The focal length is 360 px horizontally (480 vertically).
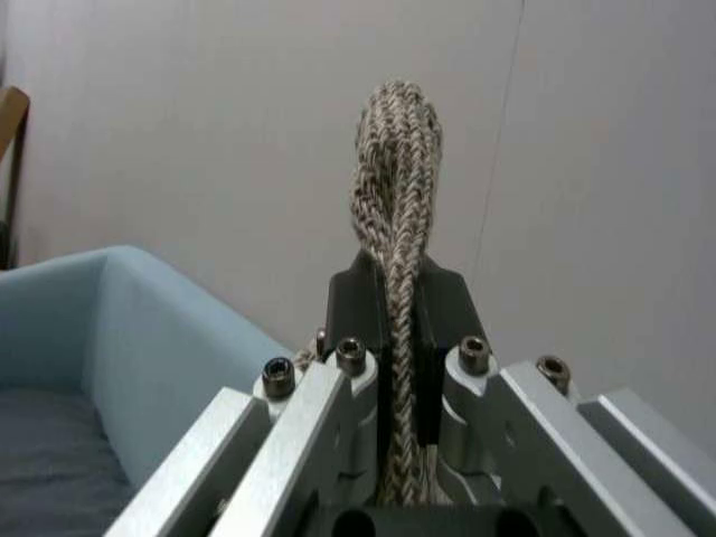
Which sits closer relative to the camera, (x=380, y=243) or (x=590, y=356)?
(x=380, y=243)

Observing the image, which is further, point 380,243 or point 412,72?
point 412,72

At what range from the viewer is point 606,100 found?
0.40m

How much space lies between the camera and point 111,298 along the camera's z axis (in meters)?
1.11

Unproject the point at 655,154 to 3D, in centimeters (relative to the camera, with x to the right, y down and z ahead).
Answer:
(31.3, -9.0, 37.4)

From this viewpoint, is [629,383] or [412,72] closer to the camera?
[629,383]

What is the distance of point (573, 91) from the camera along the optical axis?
427 mm

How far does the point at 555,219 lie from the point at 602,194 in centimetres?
5.1

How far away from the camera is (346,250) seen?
665 mm

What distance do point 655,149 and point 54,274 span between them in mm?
1381

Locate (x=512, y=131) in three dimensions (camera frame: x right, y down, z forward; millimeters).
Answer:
(206, -136, 469)

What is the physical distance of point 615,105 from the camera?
1.306 feet

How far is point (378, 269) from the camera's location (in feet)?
0.41

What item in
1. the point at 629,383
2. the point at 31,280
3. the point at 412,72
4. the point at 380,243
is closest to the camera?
the point at 380,243

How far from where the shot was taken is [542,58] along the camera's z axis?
1.486 feet

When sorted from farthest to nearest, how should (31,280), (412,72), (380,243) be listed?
(31,280)
(412,72)
(380,243)

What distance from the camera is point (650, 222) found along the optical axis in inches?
14.64

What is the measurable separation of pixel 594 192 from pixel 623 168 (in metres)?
0.03

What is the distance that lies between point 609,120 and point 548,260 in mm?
132

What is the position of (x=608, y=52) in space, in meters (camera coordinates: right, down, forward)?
(0.287, -0.186, 0.407)

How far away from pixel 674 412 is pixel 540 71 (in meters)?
0.32

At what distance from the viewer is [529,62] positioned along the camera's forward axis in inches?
18.22

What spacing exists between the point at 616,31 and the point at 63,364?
1.43 meters
